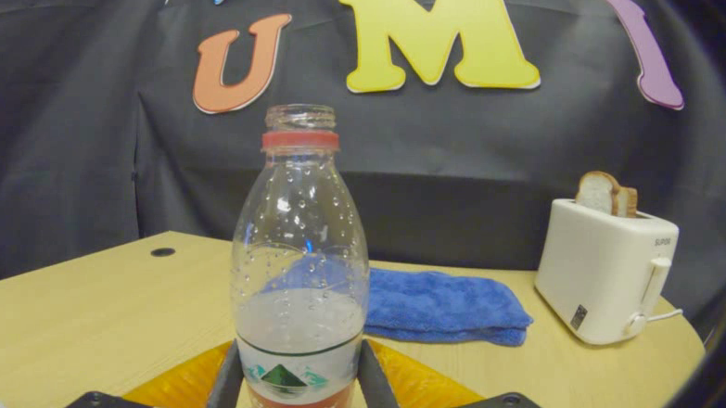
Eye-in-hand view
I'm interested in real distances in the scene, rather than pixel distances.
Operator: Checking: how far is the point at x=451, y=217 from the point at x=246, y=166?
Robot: Approx. 0.471 m.
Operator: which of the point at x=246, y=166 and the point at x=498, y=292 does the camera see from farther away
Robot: The point at x=246, y=166.
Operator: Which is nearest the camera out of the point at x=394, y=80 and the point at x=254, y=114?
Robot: The point at x=394, y=80.
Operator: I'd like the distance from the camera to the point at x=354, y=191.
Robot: Approx. 0.560 m.
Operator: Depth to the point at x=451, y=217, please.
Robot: Approx. 0.513 m.
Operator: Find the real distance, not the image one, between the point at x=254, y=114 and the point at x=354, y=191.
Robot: Approx. 0.331 m.
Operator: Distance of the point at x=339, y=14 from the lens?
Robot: Approx. 0.547 m.
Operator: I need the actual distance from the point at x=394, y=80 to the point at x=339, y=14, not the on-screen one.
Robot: Approx. 0.249 m.
